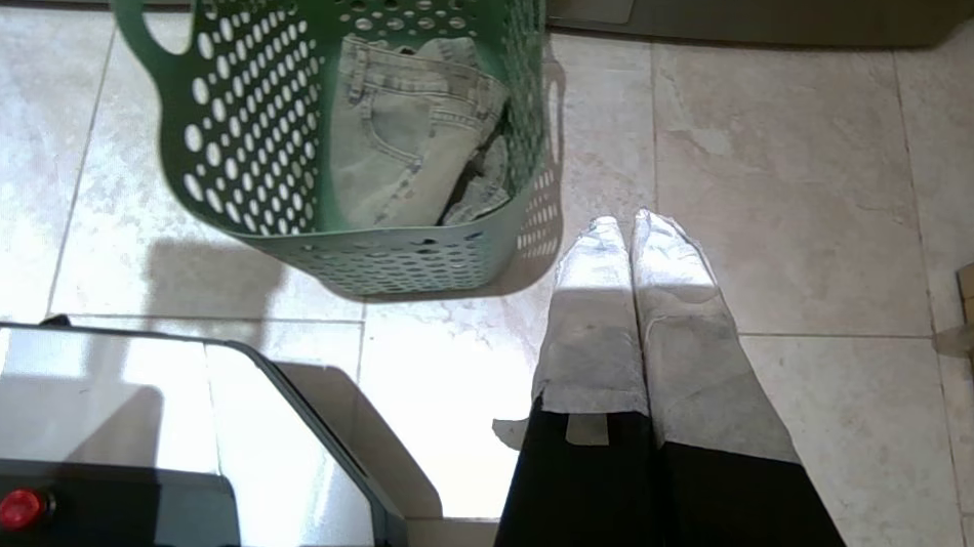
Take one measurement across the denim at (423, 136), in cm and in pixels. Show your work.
Real size ≈ 17.2 cm
Edge pixels: (330, 132), (488, 139)
Size in the image = √((488 - 330)² + (139 - 132)²) = 158 px
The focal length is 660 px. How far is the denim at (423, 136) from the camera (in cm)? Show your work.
Depth = focal length × real size / size in the image = 660 × 17.2 / 158 = 71.8 cm
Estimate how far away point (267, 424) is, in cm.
46.8
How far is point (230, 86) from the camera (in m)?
0.55
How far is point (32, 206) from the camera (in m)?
0.74
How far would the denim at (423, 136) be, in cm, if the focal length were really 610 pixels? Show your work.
Depth = focal length × real size / size in the image = 610 × 17.2 / 158 = 66.4 cm
